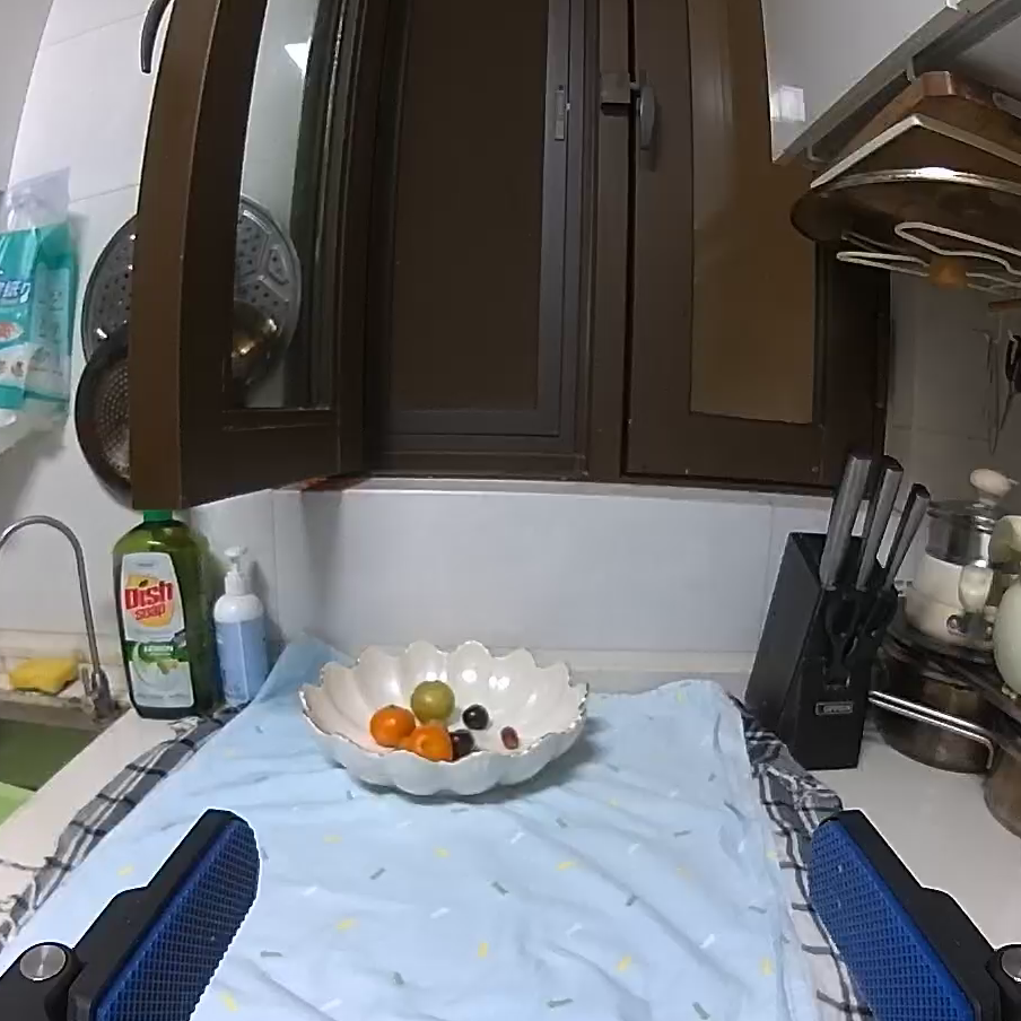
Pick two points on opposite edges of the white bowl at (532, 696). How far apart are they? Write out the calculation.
Real size ≈ 27.1 cm
Edges: (310, 722), (584, 716)
Size in pixels = sqrt((584 - 310)^2 + (722 - 716)^2) = 274 px
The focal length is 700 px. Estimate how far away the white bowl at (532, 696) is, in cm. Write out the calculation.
Depth = focal length * real size / size in pixels = 700 * 27.1 / 274 = 69.2 cm
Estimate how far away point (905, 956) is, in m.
0.077
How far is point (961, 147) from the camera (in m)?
0.396
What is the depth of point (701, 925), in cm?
44.1
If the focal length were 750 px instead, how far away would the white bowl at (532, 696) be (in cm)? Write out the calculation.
Depth = focal length * real size / size in pixels = 750 * 27.1 / 274 = 74.2 cm
